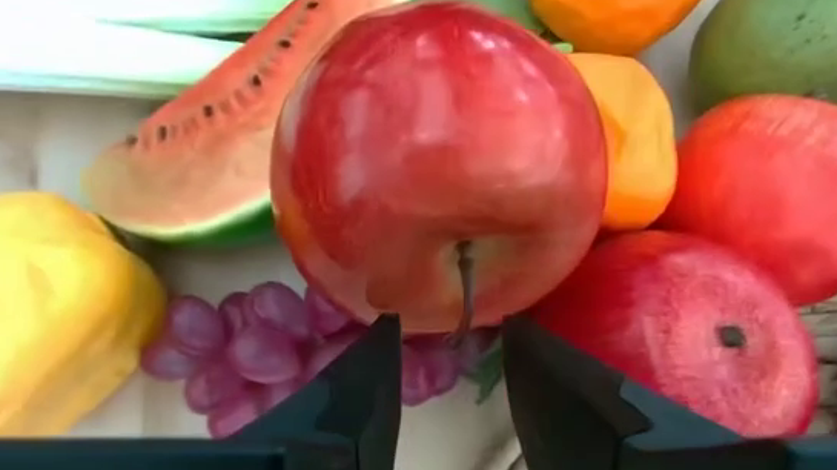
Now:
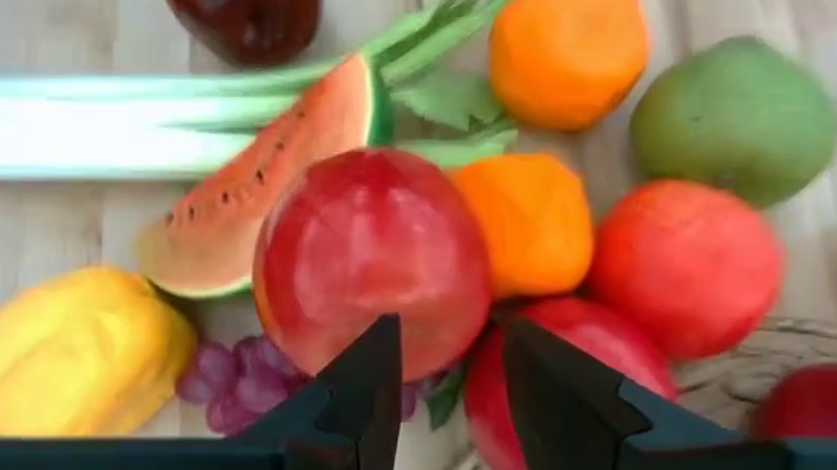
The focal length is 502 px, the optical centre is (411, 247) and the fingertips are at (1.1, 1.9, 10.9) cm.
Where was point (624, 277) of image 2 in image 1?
[719, 203]
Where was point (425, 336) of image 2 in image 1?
[521, 252]
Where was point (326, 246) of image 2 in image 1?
[380, 121]
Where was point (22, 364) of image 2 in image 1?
out of view
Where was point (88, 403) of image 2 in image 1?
[14, 373]
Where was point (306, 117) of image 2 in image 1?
[320, 7]
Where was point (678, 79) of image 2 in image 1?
out of view
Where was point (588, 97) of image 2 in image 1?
[658, 3]
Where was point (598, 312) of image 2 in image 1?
[692, 243]
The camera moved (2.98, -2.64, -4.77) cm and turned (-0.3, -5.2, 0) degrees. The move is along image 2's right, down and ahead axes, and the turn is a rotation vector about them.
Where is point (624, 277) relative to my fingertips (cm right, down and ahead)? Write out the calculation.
Same point in image 1: (719, 203)
Lens distortion: small
With the camera's turn undone = (719, 203) rotated by (0.3, 5.2, 0) degrees = (786, 197)
Parallax in x = 786 - 624 = 162 px
Pixels from centre = 786 - 411 = 375 px
Depth = (focal length * move right - pixels from centre * move ahead) / parallax = (502 * 2.98 - 375 * (-4.77)) / 162 = (1495.96 - (-1788.75)) / 162 = 3284.71 / 162 = 20.3 cm
Right of the camera = (x - centre x) * depth / focal length = (624 - 411) * 20.3 / 502 = 8.6 cm
Down from the camera = (y - centre y) * depth / focal length = (277 - 247) * 20.3 / 502 = 1.2 cm
From the fingertips = (right, down, depth) - fingertips = (8.6, 1.2, 20.3) - (1.1, 1.9, 10.9) = (7.5, -0.7, 9.4) cm
If I closed now, would that point be between the fingertips? no
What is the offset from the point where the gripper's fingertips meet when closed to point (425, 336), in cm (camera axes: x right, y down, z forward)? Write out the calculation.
Same point in image 1: (521, 252)
Lens distortion: small
With the camera's turn undone = (521, 252) rotated by (0.3, 5.2, 0) degrees = (570, 249)
Parallax in x = 570 - 425 = 145 px
Pixels from centre = 570 - 411 = 159 px
Depth = (focal length * move right - pixels from centre * move ahead) / parallax = (502 * 2.98 - 159 * (-4.77)) / 145 = (1495.96 - (-758.43)) / 145 = 2254.39 / 145 = 15.5 cm
Right of the camera = (x - centre x) * depth / focal length = (425 - 411) * 15.5 / 502 = 0.4 cm
Down from the camera = (y - centre y) * depth / focal length = (336 - 247) * 15.5 / 502 = 2.7 cm
From the fingertips = (right, down, depth) - fingertips = (0.4, 2.7, 15.5) - (1.1, 1.9, 10.9) = (-0.7, 0.8, 4.6) cm
If I closed now, would that point be between the fingertips? no
